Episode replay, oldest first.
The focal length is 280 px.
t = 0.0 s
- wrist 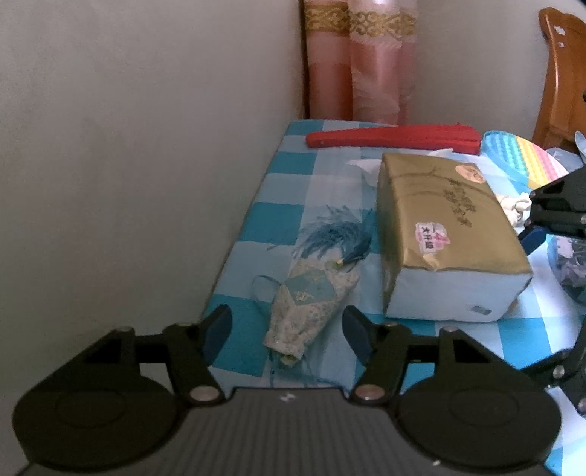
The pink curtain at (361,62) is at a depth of 41.2 cm.
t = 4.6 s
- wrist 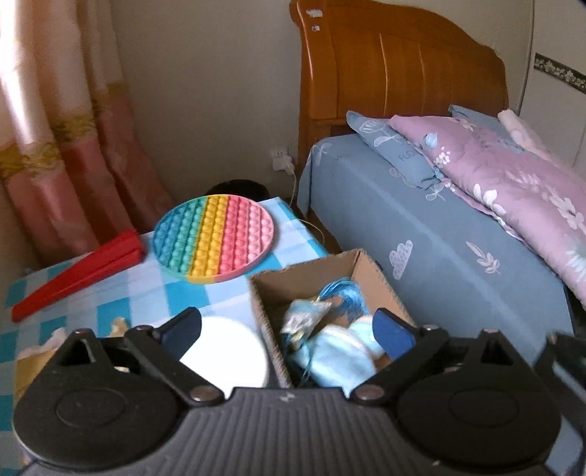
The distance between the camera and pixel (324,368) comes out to 22.3 cm.
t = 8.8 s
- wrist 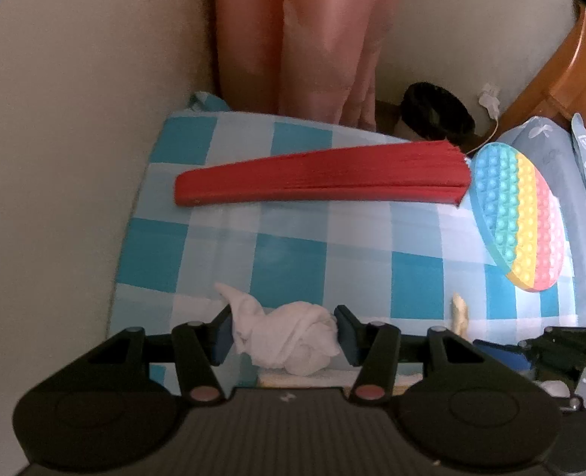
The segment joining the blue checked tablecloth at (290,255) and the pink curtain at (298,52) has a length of 21.2 cm.
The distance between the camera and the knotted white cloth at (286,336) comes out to 12.4 cm.
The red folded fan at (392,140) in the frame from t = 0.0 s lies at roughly 34.6 cm from the camera.
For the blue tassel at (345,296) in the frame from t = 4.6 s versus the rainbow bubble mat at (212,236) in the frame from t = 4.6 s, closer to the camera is the blue tassel.
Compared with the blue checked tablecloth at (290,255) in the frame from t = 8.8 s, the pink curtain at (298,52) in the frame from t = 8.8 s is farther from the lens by 3.9 cm.
